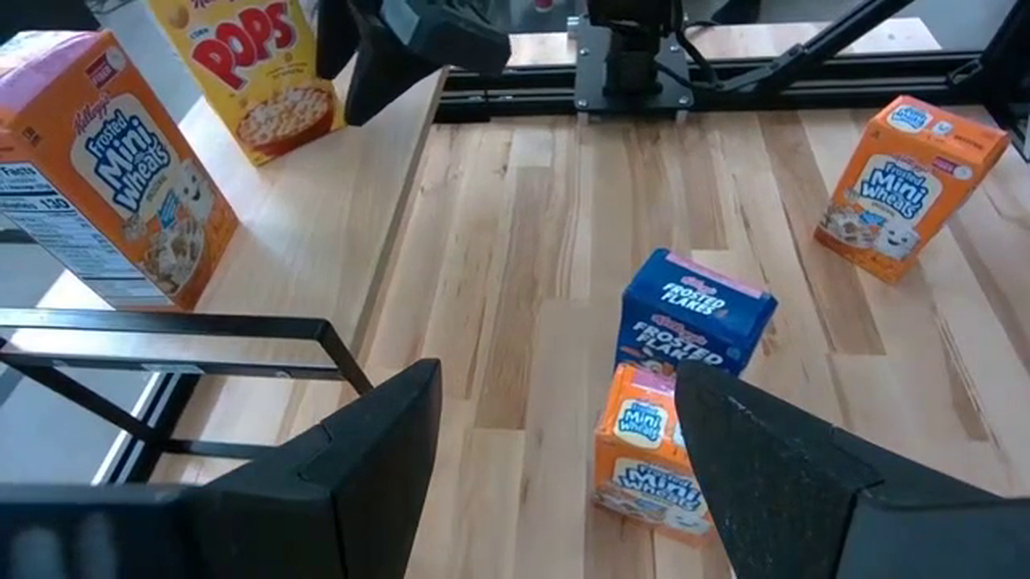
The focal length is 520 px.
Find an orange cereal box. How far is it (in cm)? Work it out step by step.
Position in the image: (927, 153)
Opposite edges: (859, 264), (950, 113)
Apparent size = sqrt((950 - 859)^2 + (264 - 113)^2) = 176 px
Physical size ≈ 12.7 cm
Depth = focal length * physical size / apparent size = 520 * 12.7 / 176 = 37.5 cm
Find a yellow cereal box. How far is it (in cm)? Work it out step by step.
Position in the image: (242, 39)
Opposite edges: (201, 84), (312, 32)
Apparent size = sqrt((312 - 201)^2 + (84 - 32)^2) = 123 px
Physical size ≈ 7.2 cm
Depth = focal length * physical size / apparent size = 520 * 7.2 / 123 = 30.4 cm
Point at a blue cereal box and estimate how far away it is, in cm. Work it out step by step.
Position in the image: (696, 314)
Opposite edges: (623, 299), (750, 353)
Apparent size = sqrt((750 - 623)^2 + (353 - 299)^2) = 138 px
Physical size ≈ 7.3 cm
Depth = focal length * physical size / apparent size = 520 * 7.3 / 138 = 27.5 cm
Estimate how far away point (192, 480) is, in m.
0.380
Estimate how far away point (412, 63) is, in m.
0.285
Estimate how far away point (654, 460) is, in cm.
24.7
